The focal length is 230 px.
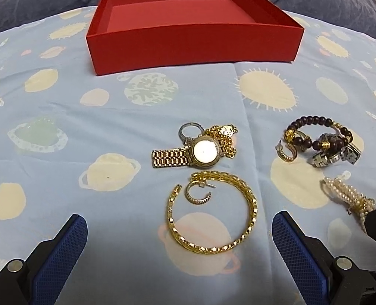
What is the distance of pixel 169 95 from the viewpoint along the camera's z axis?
20.9 centimetres

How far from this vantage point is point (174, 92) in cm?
21.1

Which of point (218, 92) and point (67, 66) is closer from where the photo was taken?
point (218, 92)

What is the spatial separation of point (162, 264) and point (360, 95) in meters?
0.303

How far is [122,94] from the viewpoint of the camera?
0.208 metres

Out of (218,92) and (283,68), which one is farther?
(283,68)

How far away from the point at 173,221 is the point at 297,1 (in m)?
0.951

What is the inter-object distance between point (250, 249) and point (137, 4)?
423 millimetres

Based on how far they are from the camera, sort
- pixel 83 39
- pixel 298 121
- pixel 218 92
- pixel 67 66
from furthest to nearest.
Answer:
pixel 83 39
pixel 67 66
pixel 218 92
pixel 298 121

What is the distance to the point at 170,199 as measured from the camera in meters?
0.148

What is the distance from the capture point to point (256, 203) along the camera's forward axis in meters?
0.150

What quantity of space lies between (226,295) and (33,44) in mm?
403

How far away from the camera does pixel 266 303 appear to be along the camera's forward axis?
0.365ft

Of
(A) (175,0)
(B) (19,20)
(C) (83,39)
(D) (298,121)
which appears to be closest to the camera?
(D) (298,121)

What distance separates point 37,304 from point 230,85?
0.227m

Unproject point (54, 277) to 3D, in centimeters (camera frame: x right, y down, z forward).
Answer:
(-5.2, 4.9, 7.0)

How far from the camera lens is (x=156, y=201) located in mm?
148

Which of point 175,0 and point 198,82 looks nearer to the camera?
point 198,82

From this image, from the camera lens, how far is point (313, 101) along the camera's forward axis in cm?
21.9

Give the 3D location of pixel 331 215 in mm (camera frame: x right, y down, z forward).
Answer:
(108, 47, 144)

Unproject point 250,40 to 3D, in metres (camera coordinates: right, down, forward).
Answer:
(0.069, -0.122, 0.223)

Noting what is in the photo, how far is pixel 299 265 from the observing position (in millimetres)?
79

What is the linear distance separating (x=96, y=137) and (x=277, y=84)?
0.189m
